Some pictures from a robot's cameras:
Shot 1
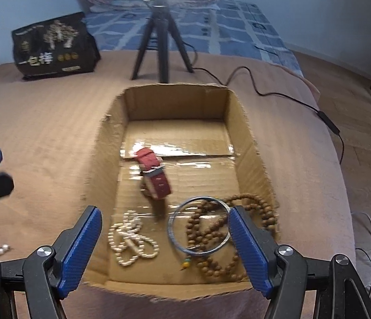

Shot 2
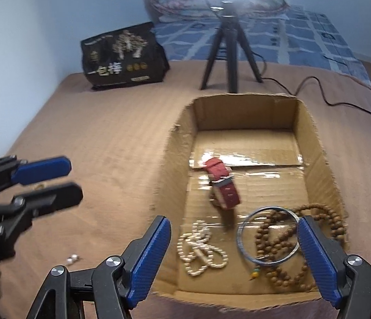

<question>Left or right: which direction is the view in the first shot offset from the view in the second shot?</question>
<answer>Right.</answer>
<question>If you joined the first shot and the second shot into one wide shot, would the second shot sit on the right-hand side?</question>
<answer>No.</answer>
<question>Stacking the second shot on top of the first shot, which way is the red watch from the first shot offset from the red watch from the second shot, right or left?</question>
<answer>Left.</answer>
